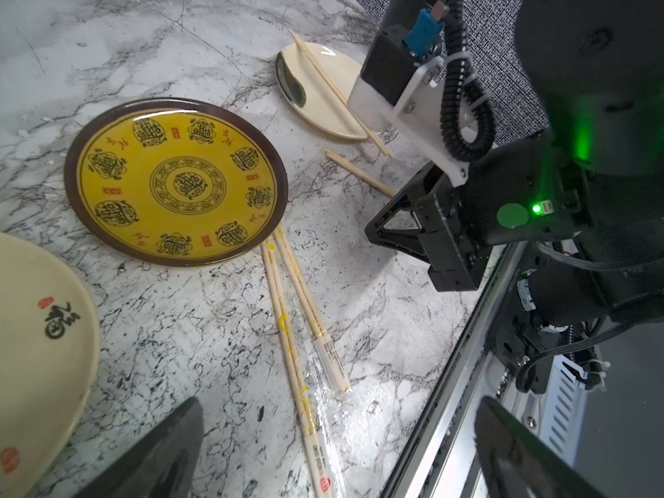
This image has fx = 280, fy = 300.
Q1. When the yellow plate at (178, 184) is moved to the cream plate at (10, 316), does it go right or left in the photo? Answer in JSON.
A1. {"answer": "left"}

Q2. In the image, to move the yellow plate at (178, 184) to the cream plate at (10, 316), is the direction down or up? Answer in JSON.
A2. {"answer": "down"}

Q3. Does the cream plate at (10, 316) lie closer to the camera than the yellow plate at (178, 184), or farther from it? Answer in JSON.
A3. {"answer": "closer"}

